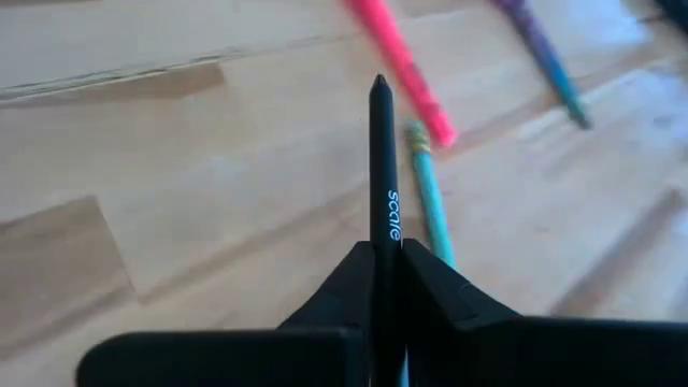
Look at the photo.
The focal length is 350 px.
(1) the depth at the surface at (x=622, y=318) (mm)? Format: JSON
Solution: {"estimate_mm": 185}
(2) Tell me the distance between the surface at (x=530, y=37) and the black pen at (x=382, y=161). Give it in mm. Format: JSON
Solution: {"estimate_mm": 213}
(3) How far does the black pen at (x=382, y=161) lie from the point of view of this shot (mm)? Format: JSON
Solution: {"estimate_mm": 120}
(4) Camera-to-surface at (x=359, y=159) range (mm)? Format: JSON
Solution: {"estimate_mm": 164}
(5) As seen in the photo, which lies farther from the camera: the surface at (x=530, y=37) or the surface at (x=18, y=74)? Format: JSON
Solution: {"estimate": "surface at (x=530, y=37)"}
